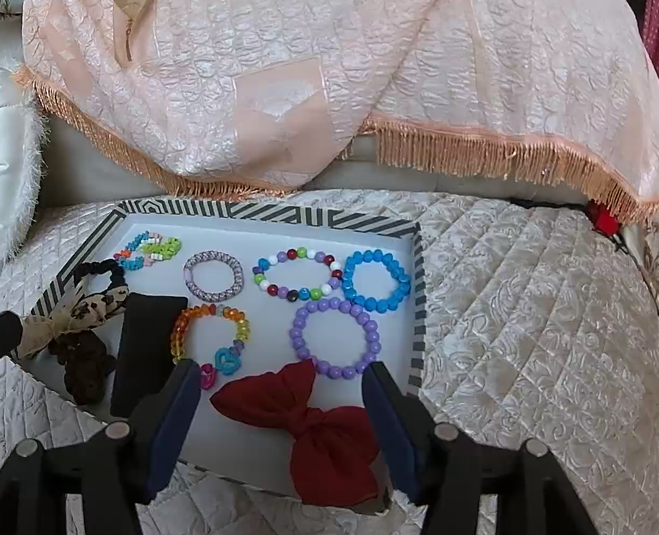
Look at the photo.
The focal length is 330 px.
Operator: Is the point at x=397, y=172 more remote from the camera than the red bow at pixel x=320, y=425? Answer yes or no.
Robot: yes
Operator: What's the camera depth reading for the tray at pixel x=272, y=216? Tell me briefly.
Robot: Roughly 30.3 cm.
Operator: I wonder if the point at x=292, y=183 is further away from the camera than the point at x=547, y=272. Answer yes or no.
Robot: yes
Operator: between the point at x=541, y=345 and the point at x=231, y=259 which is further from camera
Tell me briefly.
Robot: the point at x=231, y=259
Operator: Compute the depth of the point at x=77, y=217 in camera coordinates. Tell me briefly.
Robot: The point at x=77, y=217 sits about 40.6 cm away.
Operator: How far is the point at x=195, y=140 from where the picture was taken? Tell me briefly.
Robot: Estimated at 32.2 cm.
